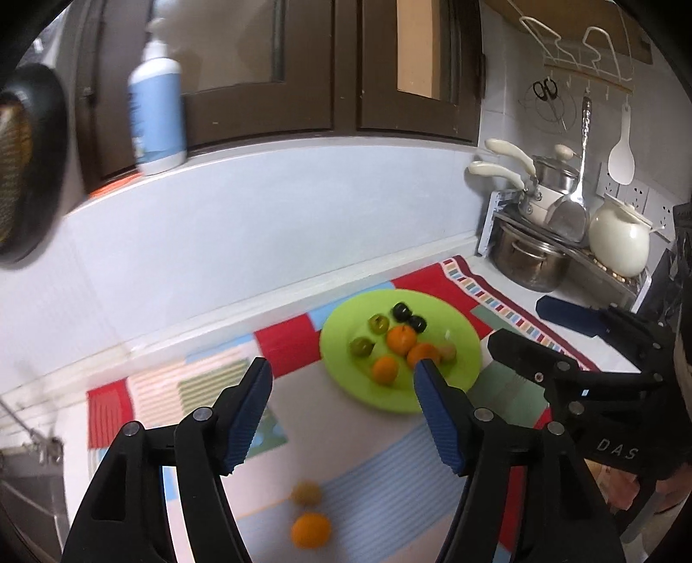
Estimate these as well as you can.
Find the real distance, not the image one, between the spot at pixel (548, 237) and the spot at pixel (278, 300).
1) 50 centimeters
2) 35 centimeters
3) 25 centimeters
1) 50 centimeters
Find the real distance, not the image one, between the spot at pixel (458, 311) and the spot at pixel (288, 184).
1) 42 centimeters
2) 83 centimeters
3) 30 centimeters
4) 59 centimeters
3) 30 centimeters
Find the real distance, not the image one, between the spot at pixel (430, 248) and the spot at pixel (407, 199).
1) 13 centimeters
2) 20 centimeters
1) 13 centimeters
